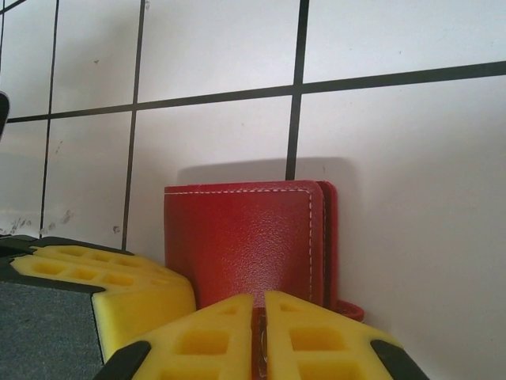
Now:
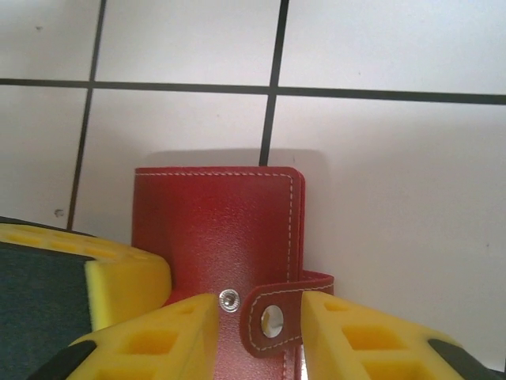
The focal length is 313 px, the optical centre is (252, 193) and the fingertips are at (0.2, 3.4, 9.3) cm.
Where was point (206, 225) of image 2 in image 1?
[228, 245]
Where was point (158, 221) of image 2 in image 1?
[185, 240]
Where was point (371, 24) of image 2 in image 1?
out of view
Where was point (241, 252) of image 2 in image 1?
[263, 272]
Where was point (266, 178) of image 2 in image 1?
[283, 194]
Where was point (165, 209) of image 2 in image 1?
[190, 228]
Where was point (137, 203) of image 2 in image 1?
[168, 221]
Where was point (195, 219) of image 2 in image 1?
[218, 239]
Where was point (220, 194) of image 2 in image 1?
[239, 212]
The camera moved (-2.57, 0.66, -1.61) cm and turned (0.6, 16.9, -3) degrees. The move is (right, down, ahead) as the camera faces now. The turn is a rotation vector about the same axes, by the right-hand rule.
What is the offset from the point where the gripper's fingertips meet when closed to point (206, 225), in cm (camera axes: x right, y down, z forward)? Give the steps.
In image 1: (228, 245)
Lens distortion: small
With the camera's turn undone = (228, 245) rotated by (-0.6, -16.9, 3) degrees = (127, 248)
Disparity in x = 127 - 206 = -79 px
Pixels from centre = 127 - 252 = -125 px
Depth = (focal length × move right - pixels from centre × move ahead) / disparity = (313 × (-2.57) - (-125) × (-1.61)) / (-79) = (-804.41 - 201.25) / (-79) = -1005.66 / (-79) = 12.7 cm
Right of the camera = (x - centre x) × depth / focal length = (206 - 252) × 12.7 / 313 = -1.9 cm
Down from the camera = (y - centre y) × depth / focal length = (225 - 193) × 12.7 / 313 = 1.3 cm
Offset = (right, down, depth) - fingertips = (-1.9, 1.3, 12.7) - (0.2, 3.4, 9.3) = (-2.1, -2.1, 3.4) cm
Between the fingers? no
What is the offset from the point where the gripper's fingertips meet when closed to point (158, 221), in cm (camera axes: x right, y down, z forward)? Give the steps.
In image 1: (185, 240)
Lens distortion: small
With the camera's turn undone = (185, 240) rotated by (-0.6, -16.9, 3) degrees = (76, 243)
Disparity in x = 76 - 158 = -82 px
Pixels from centre = 76 - 252 = -176 px
Depth = (focal length × move right - pixels from centre × move ahead) / disparity = (313 × (-2.57) - (-176) × (-1.61)) / (-82) = (-804.41 - 283.36) / (-82) = -1087.77 / (-82) = 13.3 cm
Right of the camera = (x - centre x) × depth / focal length = (158 - 252) × 13.3 / 313 = -4.0 cm
Down from the camera = (y - centre y) × depth / focal length = (221 - 193) × 13.3 / 313 = 1.2 cm
Offset = (right, down, depth) - fingertips = (-4.0, 1.2, 13.3) - (0.2, 3.4, 9.3) = (-4.2, -2.2, 4.0) cm
Between the fingers? no
